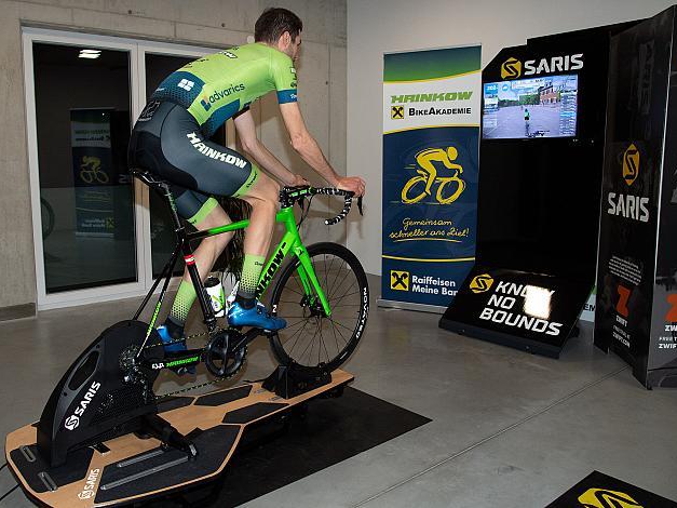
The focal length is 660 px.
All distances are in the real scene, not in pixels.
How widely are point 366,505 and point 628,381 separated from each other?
2088 millimetres

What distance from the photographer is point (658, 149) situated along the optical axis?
3.64 metres

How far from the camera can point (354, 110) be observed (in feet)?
23.9

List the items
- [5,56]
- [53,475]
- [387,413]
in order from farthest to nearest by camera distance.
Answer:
[5,56], [387,413], [53,475]

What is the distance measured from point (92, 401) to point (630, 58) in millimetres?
3561

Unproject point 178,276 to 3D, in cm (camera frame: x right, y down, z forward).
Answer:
(-158, 22, 645)

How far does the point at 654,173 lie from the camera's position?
368cm

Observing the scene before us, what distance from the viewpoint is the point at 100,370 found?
2.57 meters

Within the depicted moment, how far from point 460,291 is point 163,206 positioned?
3004mm

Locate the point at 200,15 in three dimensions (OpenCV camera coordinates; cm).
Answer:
(-128, -220, 603)

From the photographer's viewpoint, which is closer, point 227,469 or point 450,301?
point 227,469

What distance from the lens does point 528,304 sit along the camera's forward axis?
15.1 ft

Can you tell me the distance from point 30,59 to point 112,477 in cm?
405

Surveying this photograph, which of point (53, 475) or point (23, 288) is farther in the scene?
point (23, 288)

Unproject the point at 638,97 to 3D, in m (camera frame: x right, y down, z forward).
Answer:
(1.76, -0.91, 3.88)

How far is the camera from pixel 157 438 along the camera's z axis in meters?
2.71

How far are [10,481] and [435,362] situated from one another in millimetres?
2498

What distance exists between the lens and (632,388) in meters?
3.76

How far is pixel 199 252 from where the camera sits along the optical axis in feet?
10.0

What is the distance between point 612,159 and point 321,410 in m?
2.46

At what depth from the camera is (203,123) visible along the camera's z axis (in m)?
2.84

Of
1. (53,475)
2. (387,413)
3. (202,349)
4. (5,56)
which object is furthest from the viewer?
(5,56)
